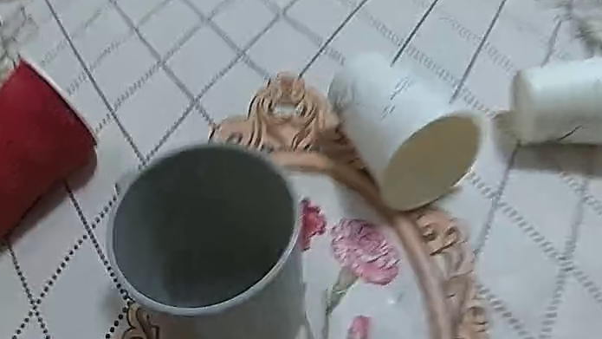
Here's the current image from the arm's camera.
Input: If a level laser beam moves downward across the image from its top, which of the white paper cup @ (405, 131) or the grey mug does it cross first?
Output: the white paper cup
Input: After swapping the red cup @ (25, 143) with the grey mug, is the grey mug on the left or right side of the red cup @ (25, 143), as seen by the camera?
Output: left
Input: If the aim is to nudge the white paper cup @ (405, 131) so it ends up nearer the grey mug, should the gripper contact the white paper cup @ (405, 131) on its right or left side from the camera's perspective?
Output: right
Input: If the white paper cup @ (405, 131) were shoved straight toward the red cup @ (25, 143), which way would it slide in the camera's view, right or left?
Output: left
